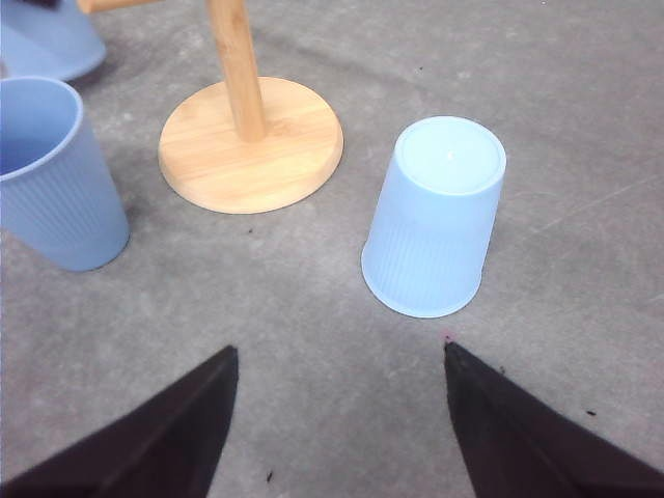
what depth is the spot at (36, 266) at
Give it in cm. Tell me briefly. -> The camera sees the spot at (36, 266) at a depth of 32.9 centimetres.
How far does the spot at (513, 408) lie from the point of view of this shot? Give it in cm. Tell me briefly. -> Looking through the camera, the spot at (513, 408) is about 9.0 centimetres away.
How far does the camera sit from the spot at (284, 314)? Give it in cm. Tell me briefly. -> Measured from the camera, the spot at (284, 314) is 30.9 centimetres away.
